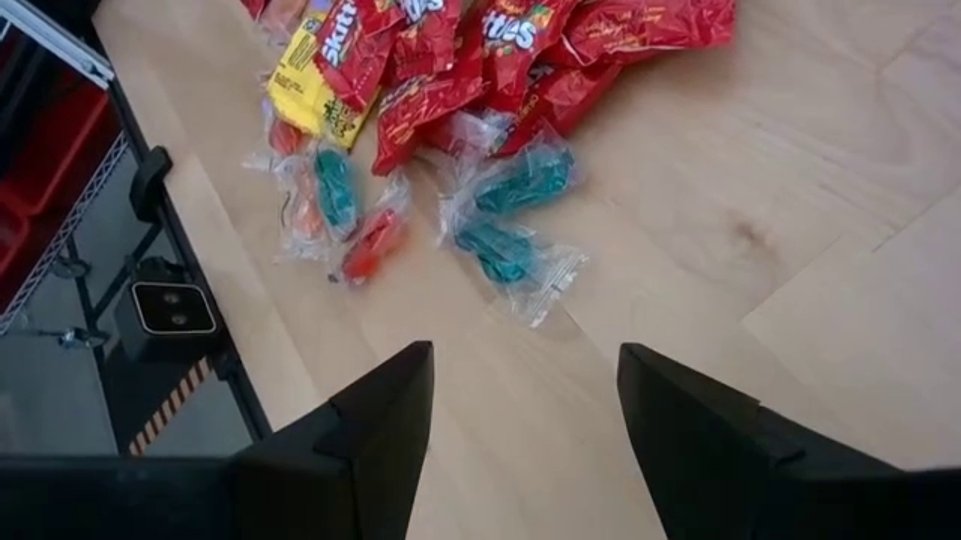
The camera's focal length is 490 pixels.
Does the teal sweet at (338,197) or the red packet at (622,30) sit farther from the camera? The teal sweet.
